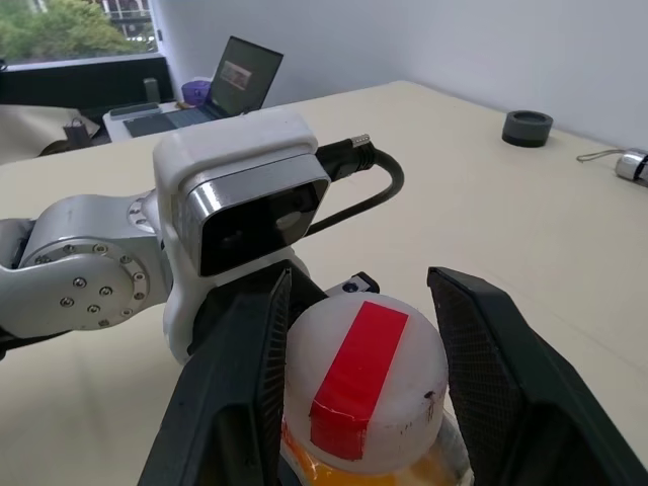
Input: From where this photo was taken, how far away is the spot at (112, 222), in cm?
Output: Around 17.6 cm.
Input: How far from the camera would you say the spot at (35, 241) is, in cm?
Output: Around 16.7 cm.
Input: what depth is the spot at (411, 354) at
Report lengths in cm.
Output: Around 8.5 cm.
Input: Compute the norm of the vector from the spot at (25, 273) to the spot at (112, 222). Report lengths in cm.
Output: Around 3.8 cm.
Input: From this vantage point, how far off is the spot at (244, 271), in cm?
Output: Around 14.2 cm.
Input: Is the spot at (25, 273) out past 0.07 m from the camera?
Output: Yep.
